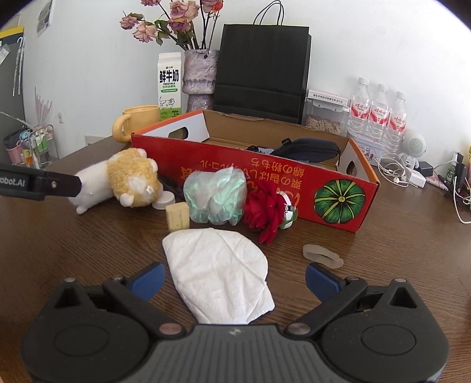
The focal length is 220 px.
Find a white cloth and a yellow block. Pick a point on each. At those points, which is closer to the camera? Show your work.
White cloth: at (221, 274), depth ~ 16.9 cm
Yellow block: at (177, 217), depth ~ 20.6 cm
Comparison: 16.9 < 20.6
Answer: white cloth
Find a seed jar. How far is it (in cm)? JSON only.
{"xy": [324, 121], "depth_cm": 49.5}
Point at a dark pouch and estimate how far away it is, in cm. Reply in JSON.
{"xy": [306, 149], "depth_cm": 26.6}
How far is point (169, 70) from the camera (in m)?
0.526
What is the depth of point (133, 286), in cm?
9.2
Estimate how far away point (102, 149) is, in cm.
42.5
